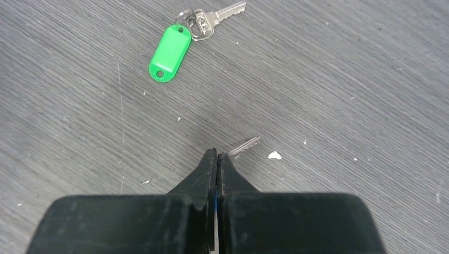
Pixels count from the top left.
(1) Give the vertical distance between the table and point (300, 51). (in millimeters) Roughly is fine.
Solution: Its height is 0 millimetres.
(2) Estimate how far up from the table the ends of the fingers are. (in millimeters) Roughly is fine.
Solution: The drop is 35 millimetres.
